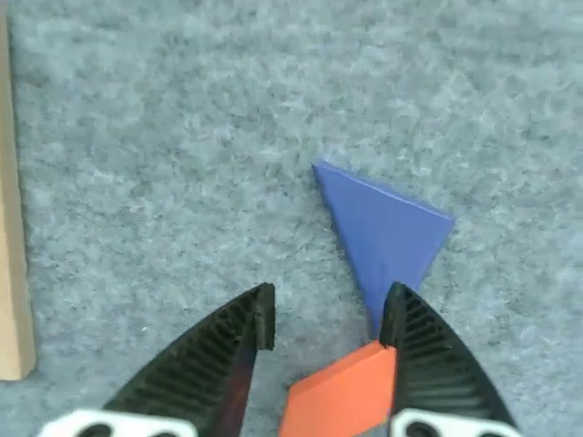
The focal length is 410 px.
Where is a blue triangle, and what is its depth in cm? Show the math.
Position in the image: (392, 234)
Endpoints: (345, 249), (443, 213)
Apparent size = √((443 - 345)² + (249 - 213)²) = 104 px
True size ≈ 3.1 cm
Distance = focal length × true size / apparent size = 410 × 3.1 / 104 = 12.2 cm
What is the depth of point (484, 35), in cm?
11.9
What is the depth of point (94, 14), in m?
0.118
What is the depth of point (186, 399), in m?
0.082
